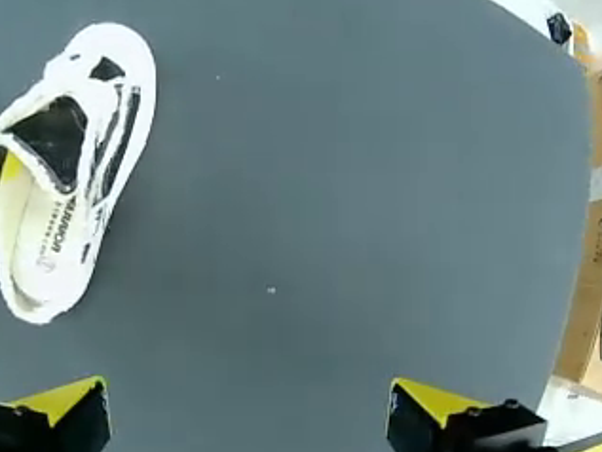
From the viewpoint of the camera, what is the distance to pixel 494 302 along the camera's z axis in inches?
14.73

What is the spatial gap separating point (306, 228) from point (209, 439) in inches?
8.25

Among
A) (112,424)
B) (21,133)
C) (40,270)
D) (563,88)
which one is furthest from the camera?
(563,88)

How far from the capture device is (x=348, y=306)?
34.9cm

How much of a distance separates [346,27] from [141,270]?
0.320 m

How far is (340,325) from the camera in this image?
346mm

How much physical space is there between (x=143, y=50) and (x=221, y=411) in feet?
1.078

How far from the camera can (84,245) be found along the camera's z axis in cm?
28.0

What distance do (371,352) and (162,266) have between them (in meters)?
0.201

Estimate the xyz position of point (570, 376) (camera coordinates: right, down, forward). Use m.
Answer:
(0.611, 0.321, 0.691)

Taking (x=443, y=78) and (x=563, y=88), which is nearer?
(x=443, y=78)

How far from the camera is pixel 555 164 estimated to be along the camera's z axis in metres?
0.412

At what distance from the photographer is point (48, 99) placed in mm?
246

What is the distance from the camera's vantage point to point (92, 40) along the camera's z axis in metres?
0.290

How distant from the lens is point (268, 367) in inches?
13.06

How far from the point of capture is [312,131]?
36.4 cm

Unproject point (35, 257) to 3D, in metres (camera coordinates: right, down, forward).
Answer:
(-0.215, 0.025, 0.272)

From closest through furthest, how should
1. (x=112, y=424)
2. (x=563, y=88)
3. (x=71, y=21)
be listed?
(x=112, y=424) → (x=71, y=21) → (x=563, y=88)

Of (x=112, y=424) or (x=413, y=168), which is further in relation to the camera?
(x=413, y=168)

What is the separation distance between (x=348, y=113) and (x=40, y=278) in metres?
0.314

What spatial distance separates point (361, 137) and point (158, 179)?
19.2 centimetres

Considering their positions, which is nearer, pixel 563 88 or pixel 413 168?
pixel 413 168

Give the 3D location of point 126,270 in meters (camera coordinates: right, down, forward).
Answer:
(-0.151, 0.039, 0.323)
